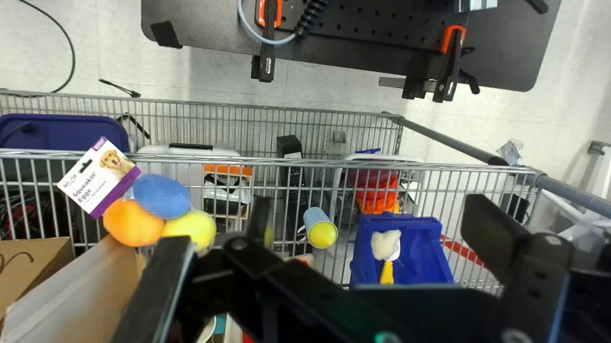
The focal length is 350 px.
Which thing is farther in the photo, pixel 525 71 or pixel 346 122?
pixel 346 122

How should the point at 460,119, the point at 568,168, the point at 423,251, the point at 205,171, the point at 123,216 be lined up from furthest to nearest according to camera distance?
the point at 568,168 > the point at 460,119 > the point at 205,171 > the point at 423,251 > the point at 123,216

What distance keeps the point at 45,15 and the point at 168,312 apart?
1.293 m

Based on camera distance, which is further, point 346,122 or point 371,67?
point 346,122

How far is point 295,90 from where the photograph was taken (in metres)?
1.257

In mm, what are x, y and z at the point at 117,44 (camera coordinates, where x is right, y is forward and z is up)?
(-582, 1089, 395)

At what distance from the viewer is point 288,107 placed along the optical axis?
1236mm

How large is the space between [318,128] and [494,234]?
116.3cm

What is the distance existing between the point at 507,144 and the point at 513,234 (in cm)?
69.6

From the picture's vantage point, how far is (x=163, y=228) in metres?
0.531

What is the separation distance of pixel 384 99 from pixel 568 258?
1294 millimetres

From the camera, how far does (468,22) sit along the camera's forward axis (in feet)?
1.741

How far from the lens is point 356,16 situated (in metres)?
0.484

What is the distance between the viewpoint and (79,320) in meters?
0.463

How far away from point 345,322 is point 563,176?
211.1cm

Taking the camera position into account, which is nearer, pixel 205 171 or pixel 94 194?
pixel 94 194

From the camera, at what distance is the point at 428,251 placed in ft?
1.991

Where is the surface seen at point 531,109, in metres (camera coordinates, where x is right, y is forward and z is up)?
(1.008, 1.566, 0.276)

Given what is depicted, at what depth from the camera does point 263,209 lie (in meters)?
0.142

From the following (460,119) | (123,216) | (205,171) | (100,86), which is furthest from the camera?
(460,119)

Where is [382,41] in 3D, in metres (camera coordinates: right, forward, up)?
(0.111, 0.509, 0.189)

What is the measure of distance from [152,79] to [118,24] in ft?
0.598

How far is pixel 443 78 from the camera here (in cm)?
52.1
